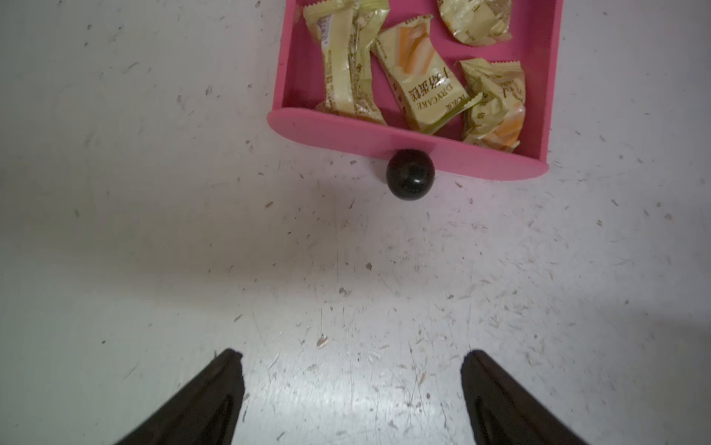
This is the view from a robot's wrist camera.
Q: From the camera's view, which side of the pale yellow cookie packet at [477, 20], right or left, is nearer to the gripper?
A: left
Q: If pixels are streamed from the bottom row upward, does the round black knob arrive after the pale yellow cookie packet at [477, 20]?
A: no
